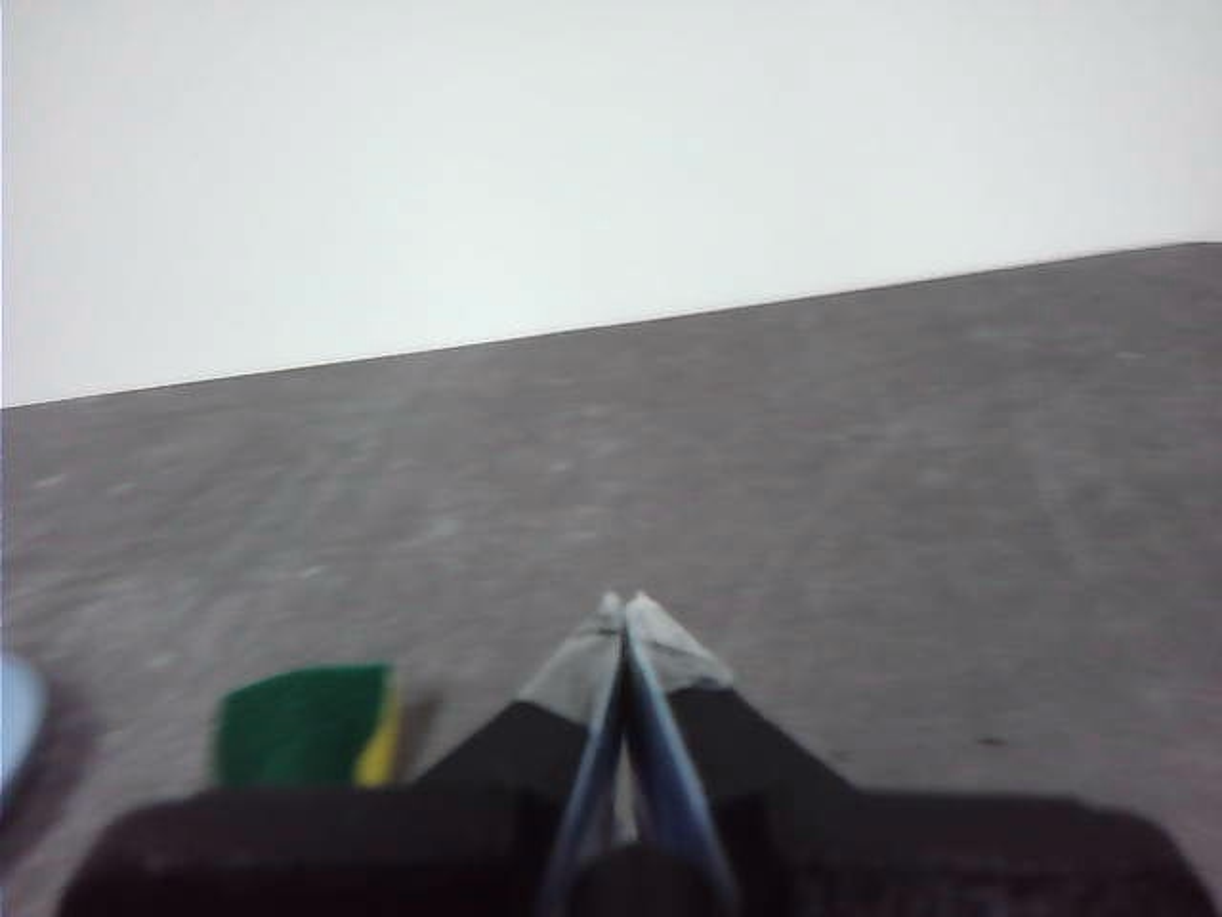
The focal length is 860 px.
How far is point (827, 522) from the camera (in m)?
0.443
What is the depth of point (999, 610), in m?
0.362
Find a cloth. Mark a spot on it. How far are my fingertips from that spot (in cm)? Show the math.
Where the fingertips would meet: at (625, 622), depth ≈ 13.4 cm
Cloth: at (310, 723), depth ≈ 31.5 cm
Forward = object depth - fingertip depth = 31.5 - 13.4 = 18.1 cm
Right of the fingertips ≈ -11.5 cm
Down from the fingertips ≈ 7.2 cm
Total distance = √(forward² + right² + down²) = √(18.1² + (-11.5)² + 7.2²) = 22.6 cm
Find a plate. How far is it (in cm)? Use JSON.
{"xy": [16, 717], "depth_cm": 37.2}
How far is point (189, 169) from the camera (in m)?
0.743
